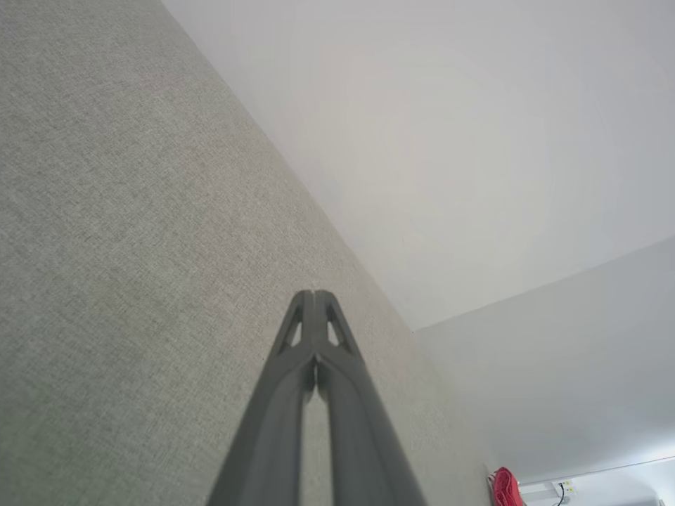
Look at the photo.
Q: Please verify whether the lens is less than 20 centimeters from the spot at 211,162. Write 1 for yes and 0 for no.
A: 0
Q: What's the spatial distance between the spot at 410,301 and the spot at 3,290? Reply in plain English.
A: The vector from the spot at 410,301 to the spot at 3,290 has a length of 75.1 centimeters.
Q: Which object, the spot at 3,448 or the spot at 410,301, has more distance to the camera? Reply in plain English.
A: Given the spot at 3,448 and the spot at 410,301, the farther one from the lens is the spot at 410,301.
Q: Now determine: the spot at 72,159 or the spot at 444,300, which is farther from the camera? Reply in plain English.
A: As for the spot at 72,159 and the spot at 444,300, the farther away is the spot at 444,300.
Q: Could you work out the distance between the spot at 72,159 and the spot at 211,162? Reply in plain English.
A: distance from the spot at 72,159 to the spot at 211,162 is roughly 10.9 centimeters
Q: Tell me how far it is between the spot at 41,122 and the spot at 3,448. Reply in plain English.
A: The spot at 3,448 lies at a distance from the spot at 41,122 of about 15.2 centimeters.
Q: Could you estimate how far the spot at 41,122 is from the camera? Reply in plain English.
A: The spot at 41,122 is at a depth of 16.5 centimeters.
